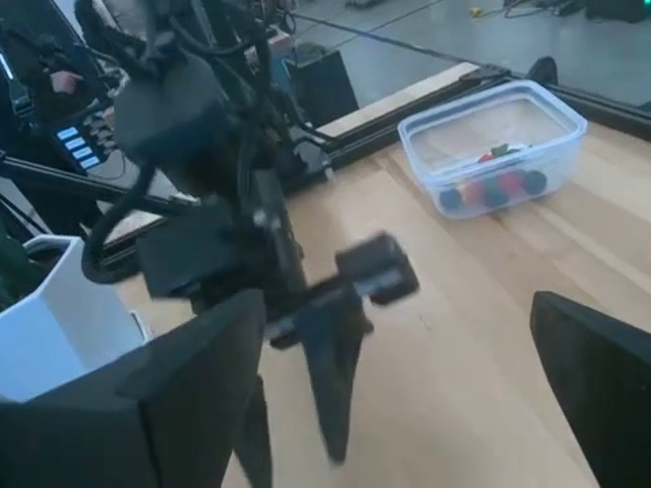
how far behind the spot at (109, 164), depth-wise, is the spot at (300, 68) (metres)? Round it.

0.4 metres

Who is nearer to the camera, the spot at (429, 50) or the spot at (324, 198)?

the spot at (324, 198)

Which sits closer to the camera, the spot at (544, 254) or the spot at (6, 60), in this frame?

the spot at (544, 254)

What distance separates the spot at (356, 462) from the camera (metres)? Round it.

0.3 metres

